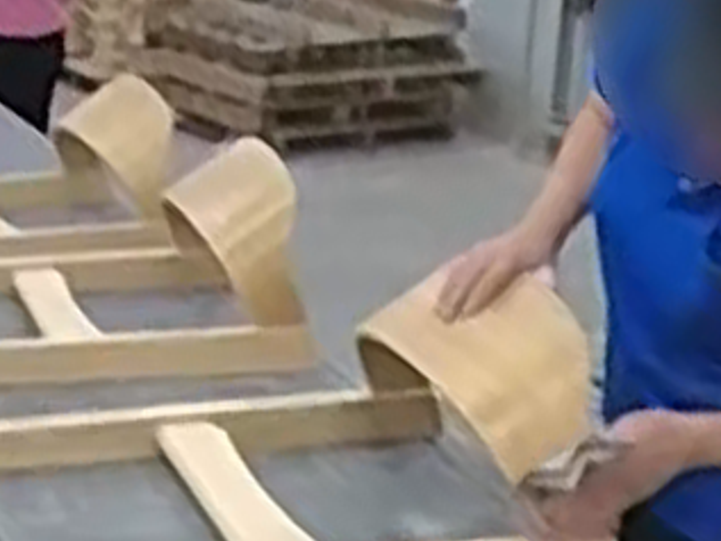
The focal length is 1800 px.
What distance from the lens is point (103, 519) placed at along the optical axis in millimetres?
2032

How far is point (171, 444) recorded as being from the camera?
2.091 meters

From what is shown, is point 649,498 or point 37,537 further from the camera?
point 37,537

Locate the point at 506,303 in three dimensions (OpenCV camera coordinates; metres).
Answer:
(0.150, 0.036, 1.933)

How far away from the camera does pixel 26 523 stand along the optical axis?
2043 mm

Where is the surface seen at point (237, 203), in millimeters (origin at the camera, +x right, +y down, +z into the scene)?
(-171, -93, 2521)

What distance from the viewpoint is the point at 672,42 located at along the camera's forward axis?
176.8 cm

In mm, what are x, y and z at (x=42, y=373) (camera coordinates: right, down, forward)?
(-425, 138, 2388)

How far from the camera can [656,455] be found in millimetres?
1809

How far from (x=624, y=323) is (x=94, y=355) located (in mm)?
815

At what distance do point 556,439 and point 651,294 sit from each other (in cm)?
18.0

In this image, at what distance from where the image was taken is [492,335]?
76.16 inches

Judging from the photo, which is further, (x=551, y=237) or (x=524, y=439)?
(x=551, y=237)

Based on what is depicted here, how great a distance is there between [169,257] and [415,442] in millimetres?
626

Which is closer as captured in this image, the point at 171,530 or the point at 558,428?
the point at 558,428

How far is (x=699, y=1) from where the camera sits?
169.3 centimetres

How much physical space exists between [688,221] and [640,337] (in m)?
0.144

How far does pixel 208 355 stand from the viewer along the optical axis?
2.486 metres

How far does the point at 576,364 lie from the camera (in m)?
1.883

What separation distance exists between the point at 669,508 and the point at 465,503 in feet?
1.228

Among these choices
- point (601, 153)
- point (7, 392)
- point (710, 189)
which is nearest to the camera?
point (710, 189)

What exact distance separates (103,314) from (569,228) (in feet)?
3.298

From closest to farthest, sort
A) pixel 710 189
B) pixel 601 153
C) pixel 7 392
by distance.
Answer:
pixel 710 189 → pixel 601 153 → pixel 7 392
